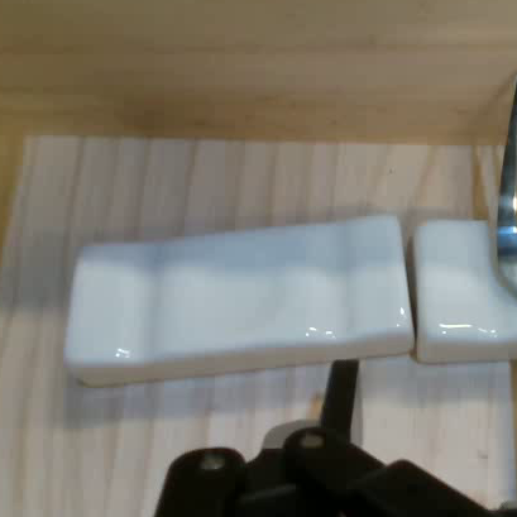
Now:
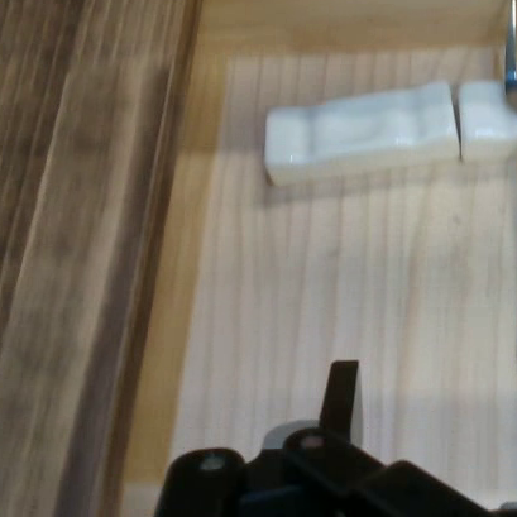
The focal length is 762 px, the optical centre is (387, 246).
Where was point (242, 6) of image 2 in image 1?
[29, 68]
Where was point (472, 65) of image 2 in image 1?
[437, 176]
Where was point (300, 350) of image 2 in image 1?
out of view
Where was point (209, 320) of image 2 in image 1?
out of view
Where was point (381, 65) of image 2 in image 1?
[286, 165]
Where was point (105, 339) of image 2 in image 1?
out of view
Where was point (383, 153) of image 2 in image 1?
[281, 349]
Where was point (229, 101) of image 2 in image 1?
[22, 212]
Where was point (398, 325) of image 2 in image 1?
out of view
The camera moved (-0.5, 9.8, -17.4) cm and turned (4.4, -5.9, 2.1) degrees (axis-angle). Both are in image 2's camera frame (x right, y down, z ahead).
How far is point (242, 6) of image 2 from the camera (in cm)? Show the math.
Match in image 1: (29, 68)
Lens distortion: too large to triangulate
Estimated depth: about 41.6 cm
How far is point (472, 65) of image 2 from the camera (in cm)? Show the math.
Match in image 1: (437, 176)
Lens distortion: small
With the camera's turn undone = (437, 176) rotated by (-4.4, 5.9, -2.1) degrees = (515, 231)
Disparity in y = 231 - 65 = 166 px
Pixels from centre = 231 - 246 = -15 px
Depth = (focal length * move down - pixels from centre * move ahead) / disparity = (762 * 9.8 - (-15) * (-17.4)) / 166 = (7467.6 - 261) / 166 = 7206.6 / 166 = 43.4 cm
